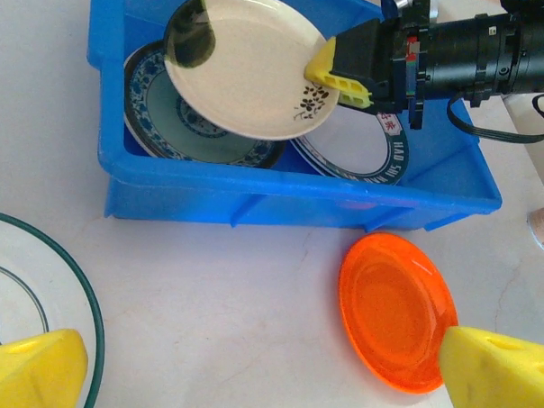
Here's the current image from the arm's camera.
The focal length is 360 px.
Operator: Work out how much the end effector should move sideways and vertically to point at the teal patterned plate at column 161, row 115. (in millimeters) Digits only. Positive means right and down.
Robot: -83, -18
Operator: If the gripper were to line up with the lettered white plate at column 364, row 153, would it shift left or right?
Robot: right
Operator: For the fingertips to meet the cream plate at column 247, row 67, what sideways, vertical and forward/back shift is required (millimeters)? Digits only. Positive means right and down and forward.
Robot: -11, -55, +258
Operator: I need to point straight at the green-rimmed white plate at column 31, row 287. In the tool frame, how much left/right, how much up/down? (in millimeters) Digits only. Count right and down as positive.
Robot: -142, +63
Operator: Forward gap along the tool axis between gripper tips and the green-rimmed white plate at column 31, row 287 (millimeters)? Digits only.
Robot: 106
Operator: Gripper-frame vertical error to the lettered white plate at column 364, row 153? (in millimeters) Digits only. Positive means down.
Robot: +39
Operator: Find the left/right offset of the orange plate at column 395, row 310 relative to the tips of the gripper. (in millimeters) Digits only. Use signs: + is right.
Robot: +135
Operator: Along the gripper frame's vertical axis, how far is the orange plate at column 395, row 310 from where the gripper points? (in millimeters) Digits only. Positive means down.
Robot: +164
